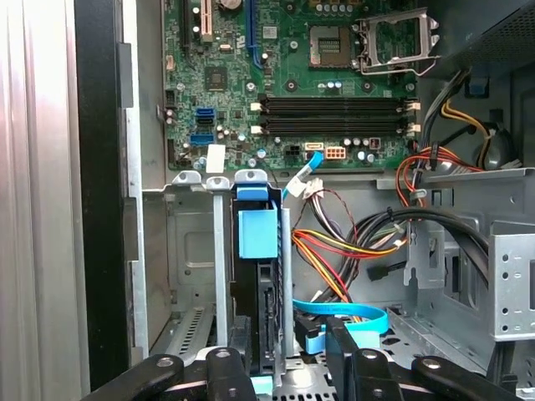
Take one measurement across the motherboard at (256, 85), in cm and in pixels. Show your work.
True size ≈ 24.4 cm
Edges: (165, 85), (415, 85)
Apparent size = 415 − 165 = 250 px
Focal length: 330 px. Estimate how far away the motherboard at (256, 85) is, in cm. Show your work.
Depth = focal length × true size ÷ apparent size = 330 × 24.4 ÷ 250 = 32.2 cm
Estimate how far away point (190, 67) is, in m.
0.309
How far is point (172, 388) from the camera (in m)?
0.097
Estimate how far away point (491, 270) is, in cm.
18.8
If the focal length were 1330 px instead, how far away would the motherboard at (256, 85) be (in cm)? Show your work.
Depth = focal length × true size ÷ apparent size = 1330 × 24.4 ÷ 250 = 129.8 cm
